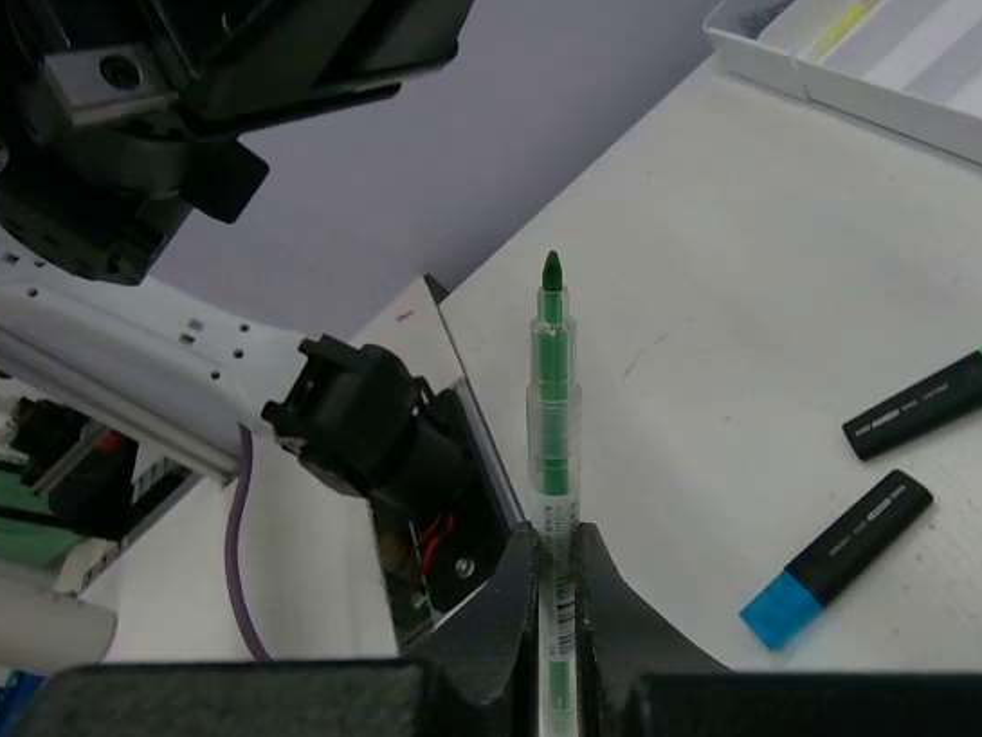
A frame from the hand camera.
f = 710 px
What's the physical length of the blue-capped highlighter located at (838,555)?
4.0 inches
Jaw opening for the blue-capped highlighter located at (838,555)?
0.9 inches
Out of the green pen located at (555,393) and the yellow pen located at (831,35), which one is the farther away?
the yellow pen
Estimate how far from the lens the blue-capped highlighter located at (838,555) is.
13.0 inches
